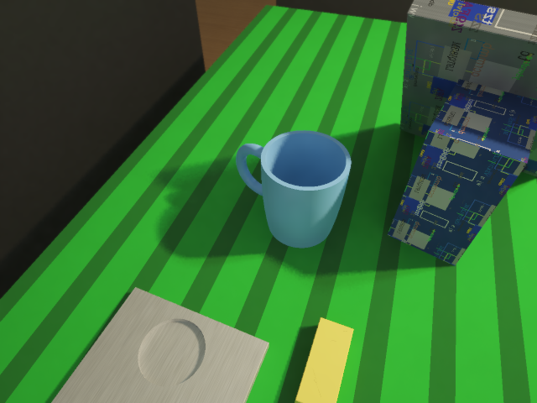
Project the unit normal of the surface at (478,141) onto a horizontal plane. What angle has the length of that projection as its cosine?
89°.
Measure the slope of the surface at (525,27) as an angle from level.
34°.
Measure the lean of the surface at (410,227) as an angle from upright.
0°.
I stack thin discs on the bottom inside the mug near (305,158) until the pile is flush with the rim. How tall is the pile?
7.9 centimetres.
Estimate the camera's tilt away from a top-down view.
42°.
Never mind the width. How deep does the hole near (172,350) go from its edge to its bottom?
0.5 centimetres.
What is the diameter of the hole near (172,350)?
4.9 centimetres.
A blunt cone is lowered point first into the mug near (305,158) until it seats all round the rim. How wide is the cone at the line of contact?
6.5 centimetres.
